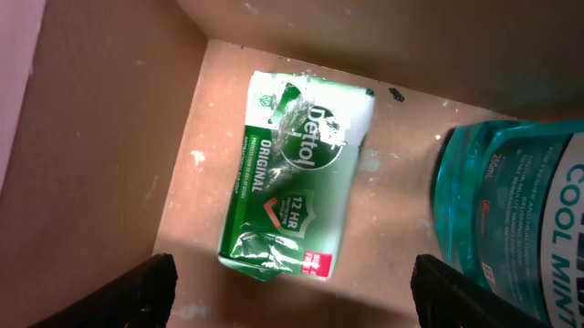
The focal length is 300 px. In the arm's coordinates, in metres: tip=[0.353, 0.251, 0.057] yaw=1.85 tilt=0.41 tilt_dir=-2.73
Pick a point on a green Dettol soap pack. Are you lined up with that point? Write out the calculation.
Green Dettol soap pack: pixel (297, 199)
Going straight down, the gripper lands at: (295, 230)
Gap right in the picture ≈ 0.001 m
Gap up in the picture ≈ 0.015 m
Picture right, in the arm's axes = (cos(yaw), sin(yaw)) = (cos(1.85), sin(1.85)) = (-0.276, 0.961)
Picture up, in the arm's axes = (-sin(yaw), cos(yaw)) = (-0.961, -0.276)
Move = gap right * picture right + gap up * picture up = 0.001 * (-0.276, 0.961) + 0.015 * (-0.961, -0.276) = (-0.015, -0.003) m
New position = tip + move = (0.353, 0.251) + (-0.015, -0.003) = (0.338, 0.248) m
Distance to move = sqrt((-0.015)^2 + (-0.003)^2) = 0.015 m
Lined up (within 0.02 m)? 0.015 < 0.02, so yes
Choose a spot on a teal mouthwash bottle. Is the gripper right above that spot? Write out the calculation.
Teal mouthwash bottle: pixel (521, 219)
Going straight down, the gripper lands at: (295, 230)
Gap right in the picture ≈ 0.070 m
Gap up in the picture ≈ 0.018 m
Picture right, in the arm's axes = (cos(yaw), sin(yaw)) = (cos(1.85), sin(1.85)) = (-0.276, 0.961)
Picture up, in the arm's axes = (-sin(yaw), cos(yaw)) = (-0.961, -0.276)
Move = gap right * picture right + gap up * picture up = 0.070 * (-0.276, 0.961) + 0.018 * (-0.961, -0.276) = (-0.037, 0.062) m
New position = tip + move = (0.353, 0.251) + (-0.037, 0.062) = (0.316, 0.313) m
Distance to move = sqrt((-0.037)^2 + 0.062^2) = 0.072 m
Lined up (within 0.02 m)? 0.072 >= 0.02, so no
